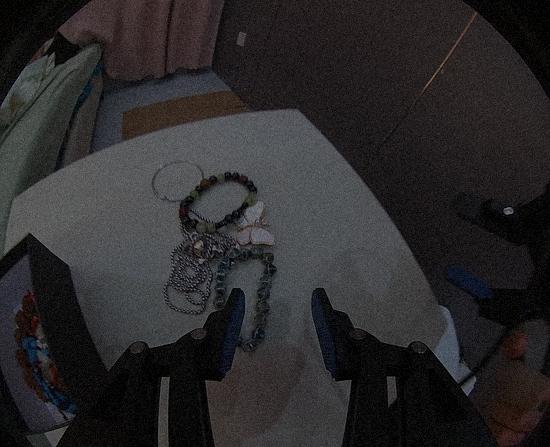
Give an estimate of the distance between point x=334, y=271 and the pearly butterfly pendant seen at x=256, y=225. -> approximately 7.6 cm
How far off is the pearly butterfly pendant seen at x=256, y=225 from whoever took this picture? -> approximately 17.4 cm
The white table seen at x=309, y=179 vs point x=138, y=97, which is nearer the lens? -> the white table seen at x=309, y=179
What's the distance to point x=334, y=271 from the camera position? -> approximately 17.3 cm
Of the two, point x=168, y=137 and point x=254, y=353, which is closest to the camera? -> point x=254, y=353
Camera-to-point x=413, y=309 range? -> approximately 17.4 cm
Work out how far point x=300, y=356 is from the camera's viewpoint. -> approximately 13.6 cm
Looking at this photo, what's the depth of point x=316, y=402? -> approximately 11.9 cm
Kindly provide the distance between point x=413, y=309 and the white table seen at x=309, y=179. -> approximately 17.4 cm
